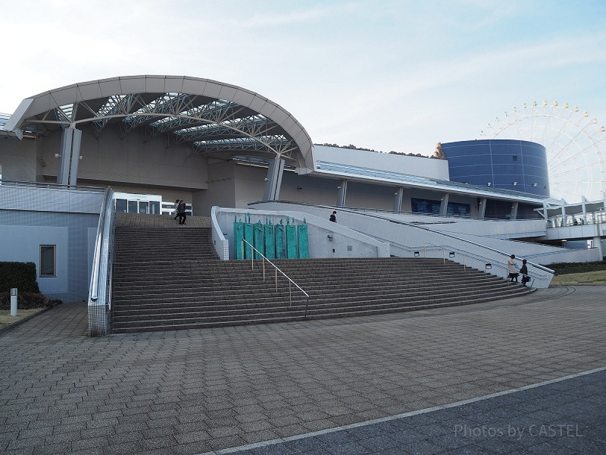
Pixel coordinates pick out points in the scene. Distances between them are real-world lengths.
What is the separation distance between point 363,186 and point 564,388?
4154 centimetres

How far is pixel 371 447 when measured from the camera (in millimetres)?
4188

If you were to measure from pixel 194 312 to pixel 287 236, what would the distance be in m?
13.1

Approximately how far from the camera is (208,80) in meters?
26.4

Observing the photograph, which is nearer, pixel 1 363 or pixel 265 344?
pixel 1 363

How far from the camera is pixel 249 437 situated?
451 centimetres

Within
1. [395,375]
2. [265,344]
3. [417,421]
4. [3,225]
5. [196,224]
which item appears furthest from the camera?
[196,224]

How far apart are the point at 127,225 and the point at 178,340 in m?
13.8

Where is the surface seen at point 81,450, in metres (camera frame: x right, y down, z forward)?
(-1.92, 1.93, 4.30)

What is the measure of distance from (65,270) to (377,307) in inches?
502

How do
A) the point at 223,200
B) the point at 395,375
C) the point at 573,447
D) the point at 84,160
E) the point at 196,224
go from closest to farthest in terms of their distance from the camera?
the point at 573,447, the point at 395,375, the point at 196,224, the point at 84,160, the point at 223,200

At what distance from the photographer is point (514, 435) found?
171 inches

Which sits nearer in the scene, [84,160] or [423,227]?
[423,227]

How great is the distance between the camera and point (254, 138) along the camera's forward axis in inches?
1294

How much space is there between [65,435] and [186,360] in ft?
11.3

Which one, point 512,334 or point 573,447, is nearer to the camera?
point 573,447

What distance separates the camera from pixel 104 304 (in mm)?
10891

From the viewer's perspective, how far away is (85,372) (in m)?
7.29

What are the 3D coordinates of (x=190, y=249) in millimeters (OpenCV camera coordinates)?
(-4624, 904, 20391)

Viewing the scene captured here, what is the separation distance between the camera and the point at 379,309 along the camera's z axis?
14.9m

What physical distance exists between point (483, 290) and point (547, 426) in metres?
14.7

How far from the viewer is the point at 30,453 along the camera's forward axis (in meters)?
4.23

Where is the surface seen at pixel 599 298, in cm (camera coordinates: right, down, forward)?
(957, 227, 1598)
